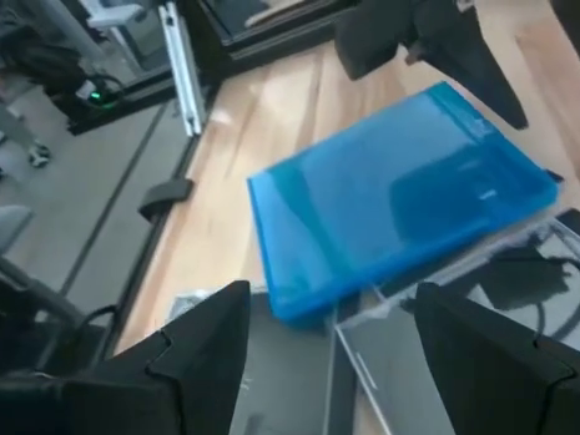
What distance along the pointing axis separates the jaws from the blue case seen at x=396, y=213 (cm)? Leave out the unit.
13.8
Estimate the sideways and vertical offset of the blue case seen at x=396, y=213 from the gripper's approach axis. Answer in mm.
right: 49 / down: 23
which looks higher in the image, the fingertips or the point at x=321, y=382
the fingertips
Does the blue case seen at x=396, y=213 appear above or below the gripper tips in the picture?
above
